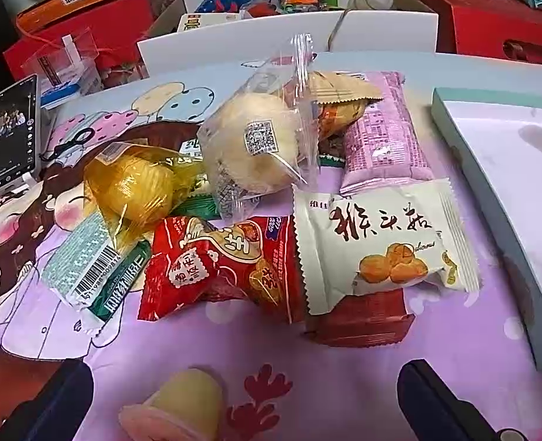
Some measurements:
Pick the nearer of the jelly cup at [180, 419] and the round bun at [257, 143].
=> the jelly cup
Say whether the pink packet at [385, 130] is located less than 100 mm from the camera that shot this. Reply YES or NO.
=> NO
Which is closer to the camera if you compare the phone at [12, 143] and the surface at [483, 264]?
=> the surface at [483, 264]
If I'm looking through this camera, how far away is the white packet at [385, 248]?
=> ~155 mm
From the pink packet at [385, 130], how far is the red packet at [220, 266]?
=> ~130 mm
